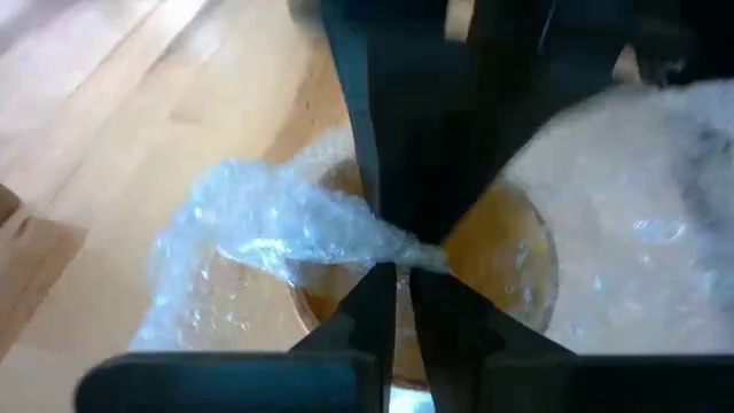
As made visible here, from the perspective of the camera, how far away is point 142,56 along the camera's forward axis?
13.45 inches

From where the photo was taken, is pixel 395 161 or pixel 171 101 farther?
pixel 171 101

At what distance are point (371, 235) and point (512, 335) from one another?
6.3 centimetres

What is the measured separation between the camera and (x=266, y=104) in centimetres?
31.4

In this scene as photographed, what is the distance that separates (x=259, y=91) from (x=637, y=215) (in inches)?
12.28

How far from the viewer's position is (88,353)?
200mm

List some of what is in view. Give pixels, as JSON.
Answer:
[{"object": "yellow mug", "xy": [505, 246]}]

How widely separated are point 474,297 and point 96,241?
0.833ft

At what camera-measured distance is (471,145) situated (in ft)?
0.35

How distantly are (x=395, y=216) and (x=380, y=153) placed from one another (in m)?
0.03

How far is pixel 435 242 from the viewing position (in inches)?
5.01

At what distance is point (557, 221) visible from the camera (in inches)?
10.21

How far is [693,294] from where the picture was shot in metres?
0.23

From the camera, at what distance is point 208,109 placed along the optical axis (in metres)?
0.31

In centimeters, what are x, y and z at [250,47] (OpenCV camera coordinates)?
(-11.5, -15.6, 35.6)

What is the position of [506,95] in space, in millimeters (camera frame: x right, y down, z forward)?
(36, -30, 98)

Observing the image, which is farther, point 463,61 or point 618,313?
point 618,313
